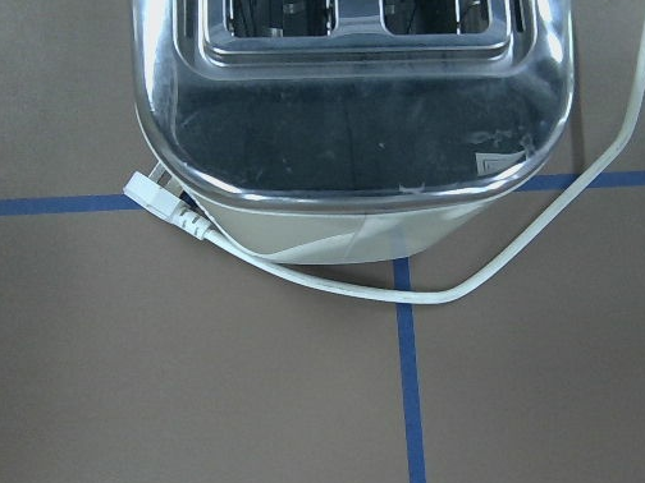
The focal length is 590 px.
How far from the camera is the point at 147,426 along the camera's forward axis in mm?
359

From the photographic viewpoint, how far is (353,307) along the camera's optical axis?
37.1 centimetres

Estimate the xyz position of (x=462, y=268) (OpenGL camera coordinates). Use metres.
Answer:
(0.089, -0.018, -0.375)

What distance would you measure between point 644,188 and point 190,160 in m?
0.32

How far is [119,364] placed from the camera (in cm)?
36.4

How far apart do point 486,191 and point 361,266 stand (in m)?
0.18

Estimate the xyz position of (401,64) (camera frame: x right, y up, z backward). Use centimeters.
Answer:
(2.7, 6.0, -20.0)

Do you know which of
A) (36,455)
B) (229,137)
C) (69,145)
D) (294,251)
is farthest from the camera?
(69,145)

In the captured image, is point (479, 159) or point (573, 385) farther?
point (573, 385)

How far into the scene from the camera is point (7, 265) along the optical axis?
1.221ft

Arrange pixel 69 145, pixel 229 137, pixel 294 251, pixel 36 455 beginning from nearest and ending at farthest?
pixel 229 137, pixel 294 251, pixel 36 455, pixel 69 145

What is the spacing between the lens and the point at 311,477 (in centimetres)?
35.5

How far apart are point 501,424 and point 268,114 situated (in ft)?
0.85

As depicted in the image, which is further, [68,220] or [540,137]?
[68,220]

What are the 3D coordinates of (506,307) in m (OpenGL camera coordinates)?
(0.116, -0.042, -0.372)

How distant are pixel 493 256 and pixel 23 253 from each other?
0.29m

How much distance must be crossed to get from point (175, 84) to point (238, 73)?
0.02 metres

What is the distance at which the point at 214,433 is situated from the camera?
1.176 feet

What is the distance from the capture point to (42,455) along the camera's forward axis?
0.35 m

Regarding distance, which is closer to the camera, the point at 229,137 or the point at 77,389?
the point at 229,137

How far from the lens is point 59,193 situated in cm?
37.9

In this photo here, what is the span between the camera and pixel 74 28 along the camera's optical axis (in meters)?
0.40

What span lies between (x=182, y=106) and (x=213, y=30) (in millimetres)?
29
